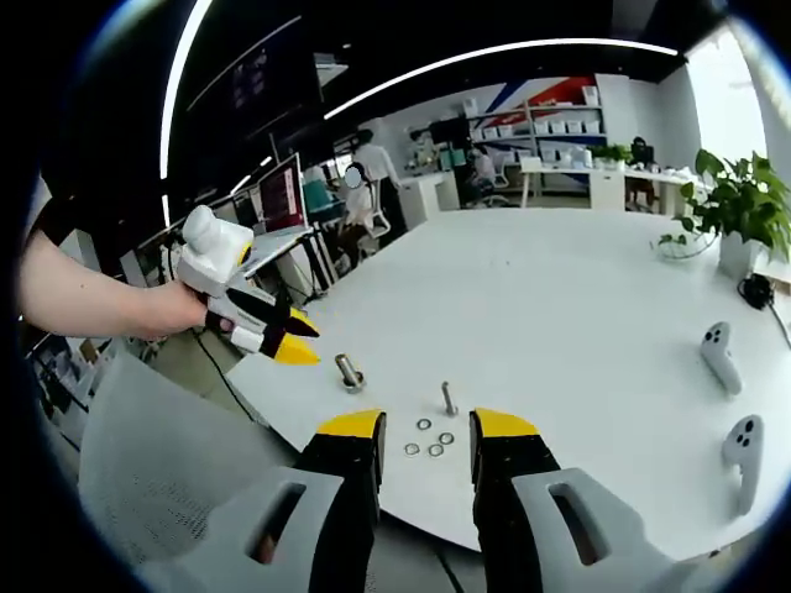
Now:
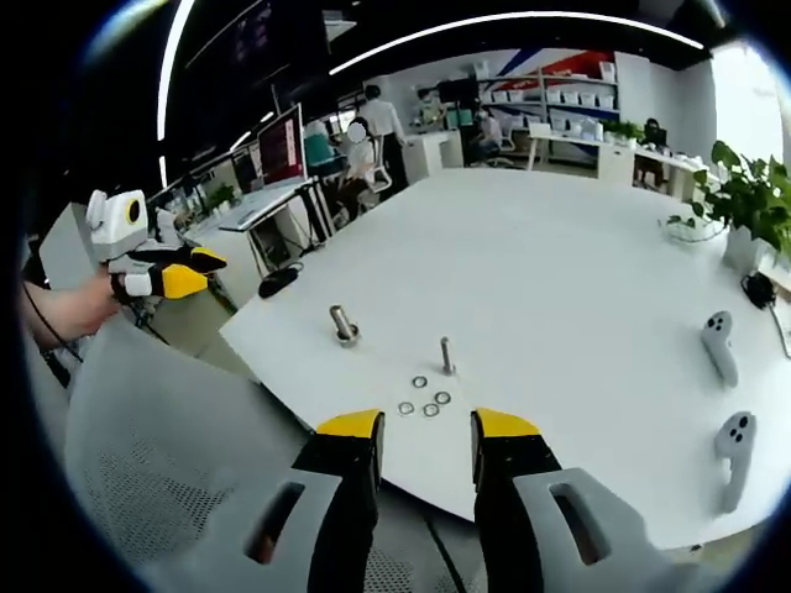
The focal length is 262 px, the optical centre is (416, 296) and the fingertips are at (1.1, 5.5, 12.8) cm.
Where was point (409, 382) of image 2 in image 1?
[414, 424]
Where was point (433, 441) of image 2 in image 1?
[438, 479]
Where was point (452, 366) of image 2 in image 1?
[455, 407]
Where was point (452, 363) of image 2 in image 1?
[454, 405]
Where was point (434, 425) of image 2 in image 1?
[439, 464]
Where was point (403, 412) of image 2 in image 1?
[409, 453]
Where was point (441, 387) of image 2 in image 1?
[445, 428]
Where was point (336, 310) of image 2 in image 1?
[341, 358]
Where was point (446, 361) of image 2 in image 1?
[448, 403]
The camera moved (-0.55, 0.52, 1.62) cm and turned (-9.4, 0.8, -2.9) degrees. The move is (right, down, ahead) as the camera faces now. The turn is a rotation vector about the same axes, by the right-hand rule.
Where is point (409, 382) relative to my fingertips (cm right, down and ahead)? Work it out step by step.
Same point in image 1: (414, 424)
Lens distortion: small
With the camera's turn undone = (414, 424) rotated by (9.4, -0.8, 2.9) degrees = (406, 374)
Parallax in y = 374 - 382 = -8 px, too small to triangulate
Depth ≈ 31.1 cm
Right of the camera ≈ -0.8 cm
Down from the camera ≈ 10.6 cm
Offset = (right, down, depth) - fingertips = (-0.8, 10.6, 31.1) - (1.1, 5.5, 12.8) = (-1.9, 5.1, 18.3) cm
Would closing now pinch that exact spot? no
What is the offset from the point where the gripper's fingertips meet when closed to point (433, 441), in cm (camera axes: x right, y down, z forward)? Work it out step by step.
Same point in image 1: (438, 479)
Lens distortion: too large to triangulate
Depth ≈ 24.4 cm
Right of the camera ≈ 1.7 cm
Down from the camera ≈ 15.2 cm
Offset = (right, down, depth) - fingertips = (1.7, 15.2, 24.4) - (1.1, 5.5, 12.8) = (0.6, 9.7, 11.6) cm
Would closing now pinch that exact spot? no
